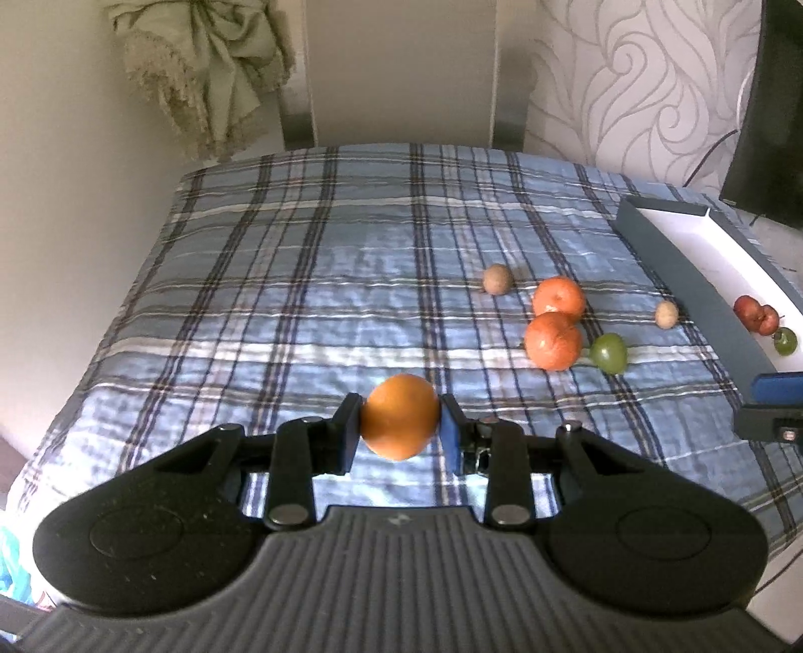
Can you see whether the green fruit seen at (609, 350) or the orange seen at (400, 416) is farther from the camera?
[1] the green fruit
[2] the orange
1
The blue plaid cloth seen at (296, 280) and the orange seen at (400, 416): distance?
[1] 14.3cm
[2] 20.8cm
2
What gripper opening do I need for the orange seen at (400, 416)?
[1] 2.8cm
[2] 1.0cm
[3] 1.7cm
1
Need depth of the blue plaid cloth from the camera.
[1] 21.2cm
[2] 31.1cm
2
